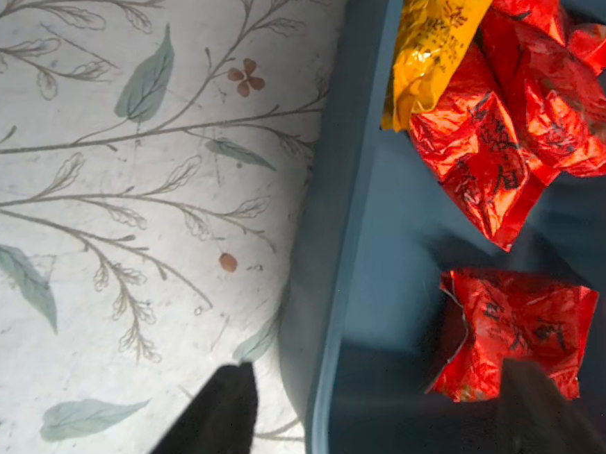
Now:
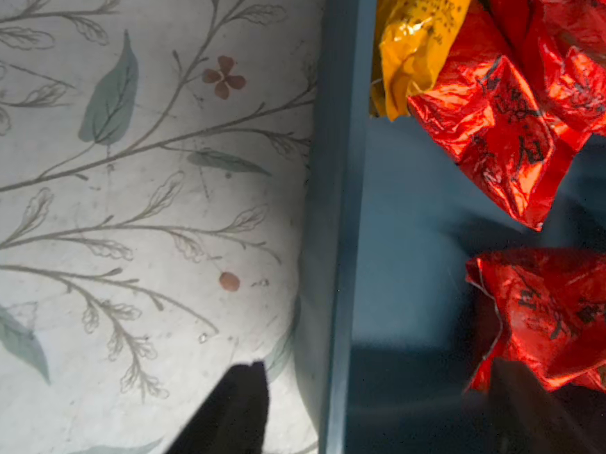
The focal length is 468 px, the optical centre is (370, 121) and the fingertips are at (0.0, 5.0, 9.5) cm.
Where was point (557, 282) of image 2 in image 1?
[519, 302]
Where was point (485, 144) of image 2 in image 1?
[468, 168]
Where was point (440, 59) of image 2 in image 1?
[442, 85]
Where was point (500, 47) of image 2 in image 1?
[490, 84]
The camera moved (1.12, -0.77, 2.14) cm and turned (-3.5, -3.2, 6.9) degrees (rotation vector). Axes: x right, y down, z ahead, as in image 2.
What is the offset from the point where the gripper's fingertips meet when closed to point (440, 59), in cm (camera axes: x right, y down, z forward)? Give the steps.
In image 1: (442, 85)
Lens distortion: small
Corrected for the turn = (442, 85) rotated by (3.5, 3.2, -6.9) degrees = (463, 45)
Shift in x = 463 - 440 = 23 px
Pixels from centre = 463 - 370 = 93 px
Depth = (focal length * move right - pixels from centre * move ahead) / shift = (468 * 1.12 - 93 * 2.14) / 23 = (524.16 - 199.02) / 23 = 325.14 / 23 = 14.1 cm
Right of the camera = (x - centre x) * depth / focal length = (440 - 370) * 14.1 / 468 = 2.1 cm
Down from the camera = (y - centre y) * depth / focal length = (59 - 121) * 14.1 / 468 = -1.9 cm
Offset = (right, down, depth) - fingertips = (2.1, -1.9, 14.1) - (0.0, 5.0, 9.5) = (2.1, -6.9, 4.6) cm
Between the fingers? no
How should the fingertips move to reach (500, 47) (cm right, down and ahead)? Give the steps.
In image 1: (490, 84)
Lens distortion: small
Corrected for the turn = (490, 84) rotated by (3.5, 3.2, -6.9) degrees = (512, 38)
Shift in x = 512 - 500 = 12 px
Pixels from centre = 512 - 370 = 142 px
Depth = (focal length * move right - pixels from centre * move ahead) / shift = (468 * 1.12 - 142 * 2.14) / 12 = (524.16 - 303.88) / 12 = 220.28 / 12 = 18.4 cm
Right of the camera ~ 5.1 cm
Down from the camera ~ -2.7 cm
Offset = (right, down, depth) - fingertips = (5.1, -2.7, 18.4) - (0.0, 5.0, 9.5) = (5.1, -7.7, 8.9) cm
Between the fingers? no
